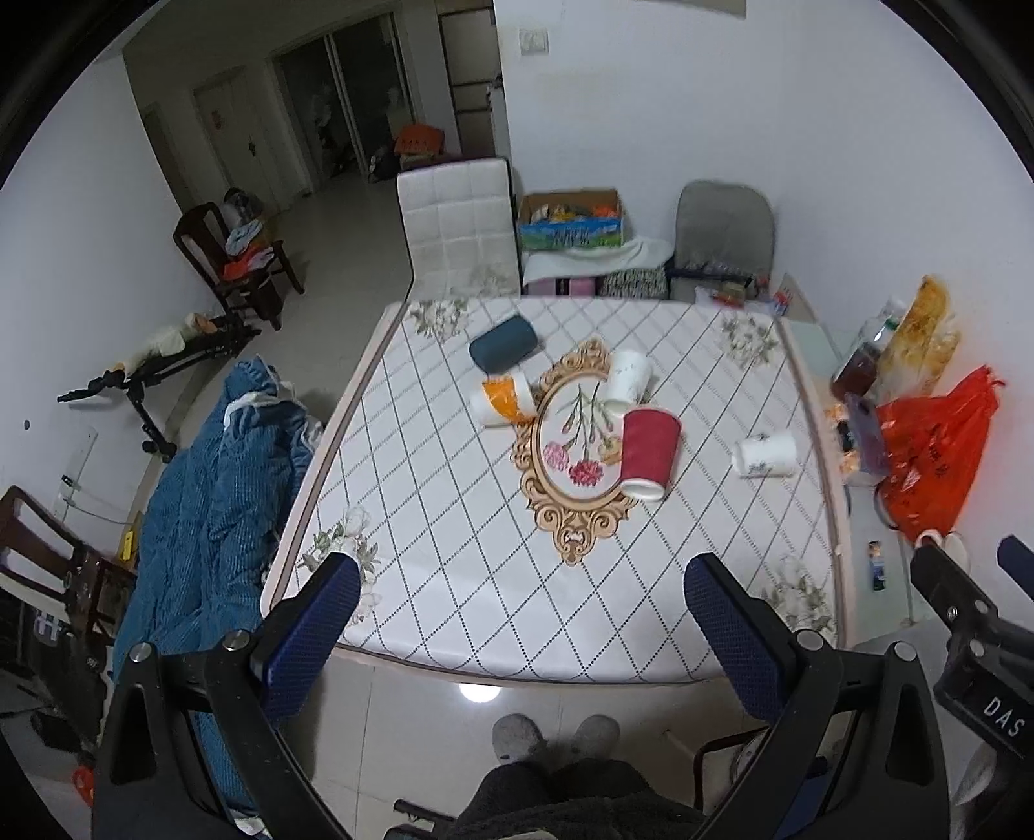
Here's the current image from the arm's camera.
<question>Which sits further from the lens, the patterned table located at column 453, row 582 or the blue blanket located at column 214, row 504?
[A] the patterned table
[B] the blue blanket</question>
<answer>B</answer>
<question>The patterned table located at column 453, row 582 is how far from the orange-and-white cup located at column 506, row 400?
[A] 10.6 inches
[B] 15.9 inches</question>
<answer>A</answer>
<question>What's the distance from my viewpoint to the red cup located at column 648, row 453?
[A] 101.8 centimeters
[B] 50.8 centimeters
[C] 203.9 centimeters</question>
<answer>B</answer>
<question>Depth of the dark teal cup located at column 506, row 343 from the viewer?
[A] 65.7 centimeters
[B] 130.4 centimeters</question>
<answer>A</answer>
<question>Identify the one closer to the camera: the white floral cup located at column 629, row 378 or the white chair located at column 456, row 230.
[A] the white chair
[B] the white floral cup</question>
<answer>B</answer>
